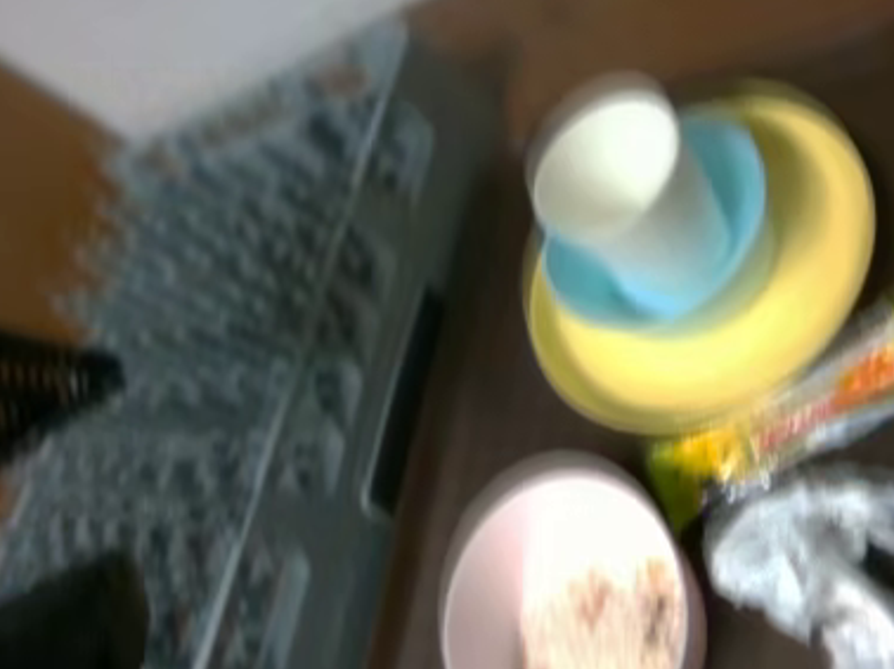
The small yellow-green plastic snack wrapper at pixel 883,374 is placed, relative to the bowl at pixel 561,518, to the right in this shot.
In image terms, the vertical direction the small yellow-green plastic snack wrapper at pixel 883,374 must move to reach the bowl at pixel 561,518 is down.
